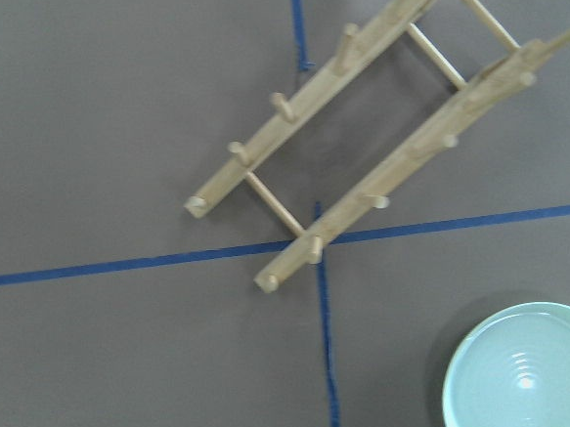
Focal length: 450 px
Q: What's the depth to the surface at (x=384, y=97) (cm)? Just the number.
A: 45
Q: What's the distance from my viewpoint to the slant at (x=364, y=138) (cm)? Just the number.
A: 46
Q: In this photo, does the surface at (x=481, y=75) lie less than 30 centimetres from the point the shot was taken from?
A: No.
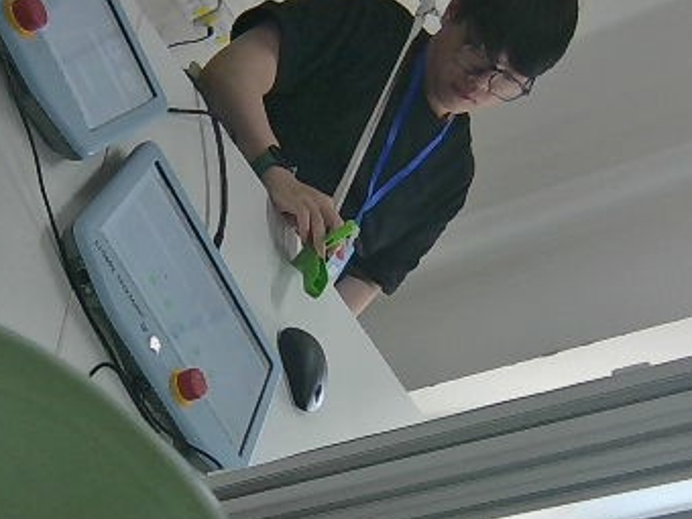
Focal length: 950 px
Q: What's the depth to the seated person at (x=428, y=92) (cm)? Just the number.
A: 161
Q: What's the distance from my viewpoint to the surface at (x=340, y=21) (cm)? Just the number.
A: 151
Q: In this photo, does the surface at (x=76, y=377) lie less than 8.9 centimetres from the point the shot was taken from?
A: No.
